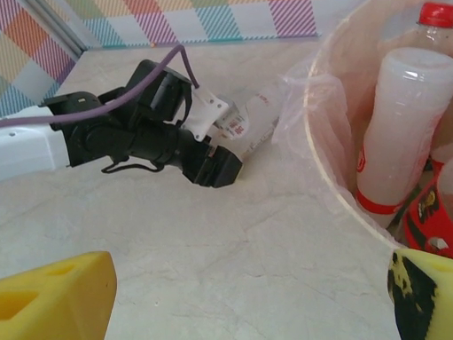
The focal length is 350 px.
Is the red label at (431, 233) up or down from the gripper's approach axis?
down
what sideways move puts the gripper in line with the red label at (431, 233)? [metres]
0.118 m right
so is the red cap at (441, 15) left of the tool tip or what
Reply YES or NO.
NO
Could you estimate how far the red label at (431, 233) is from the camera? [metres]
about 0.223 m
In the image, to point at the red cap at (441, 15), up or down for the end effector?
up
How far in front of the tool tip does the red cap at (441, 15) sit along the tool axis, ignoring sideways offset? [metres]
about 0.242 m
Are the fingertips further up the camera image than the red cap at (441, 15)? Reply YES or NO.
NO
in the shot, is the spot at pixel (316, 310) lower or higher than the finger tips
lower
